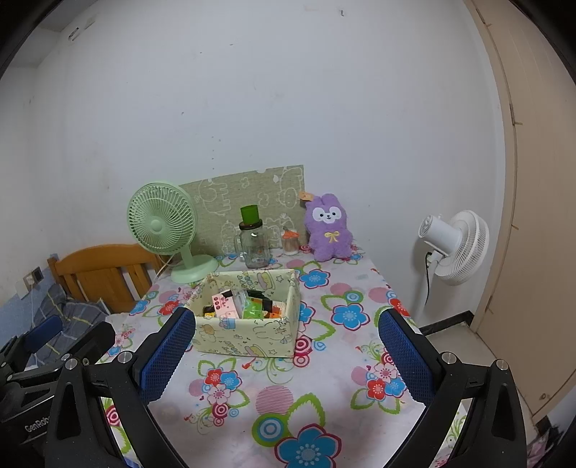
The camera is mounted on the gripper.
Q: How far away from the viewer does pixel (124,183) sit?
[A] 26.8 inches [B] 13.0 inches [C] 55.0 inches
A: A
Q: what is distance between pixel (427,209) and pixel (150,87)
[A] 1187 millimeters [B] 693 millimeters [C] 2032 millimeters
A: A
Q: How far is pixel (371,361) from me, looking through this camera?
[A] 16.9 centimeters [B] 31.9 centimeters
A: B
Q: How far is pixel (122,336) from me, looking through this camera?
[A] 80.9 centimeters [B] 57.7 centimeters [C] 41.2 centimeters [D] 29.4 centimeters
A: C
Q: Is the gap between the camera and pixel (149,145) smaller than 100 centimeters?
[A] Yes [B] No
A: A
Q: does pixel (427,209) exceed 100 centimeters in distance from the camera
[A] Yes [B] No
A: B
